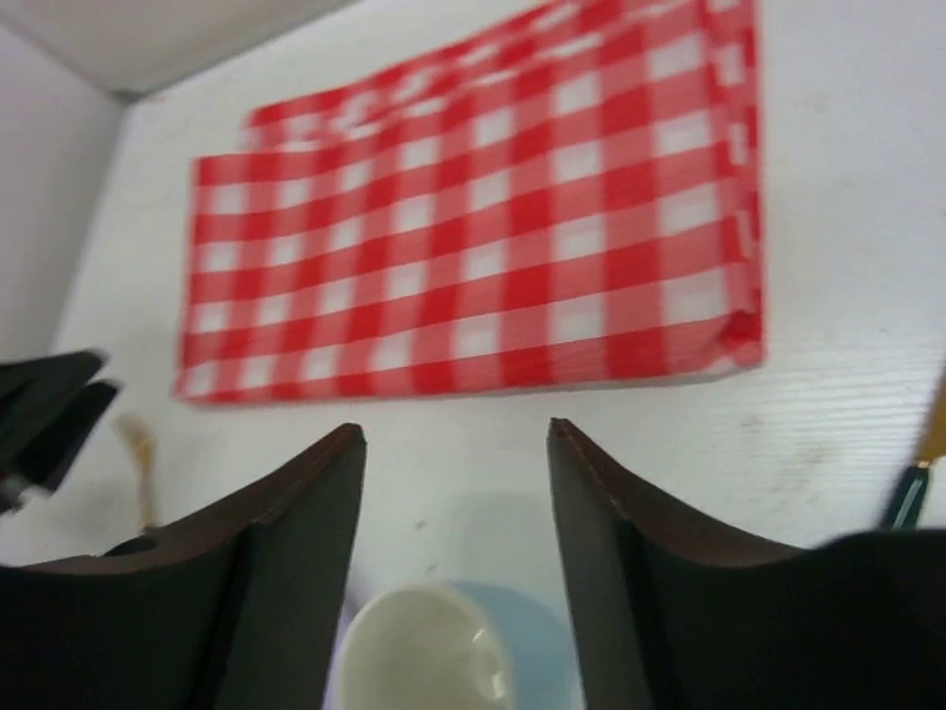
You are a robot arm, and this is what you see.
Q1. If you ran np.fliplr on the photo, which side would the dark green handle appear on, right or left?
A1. left

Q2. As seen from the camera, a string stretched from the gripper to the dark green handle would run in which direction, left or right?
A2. right

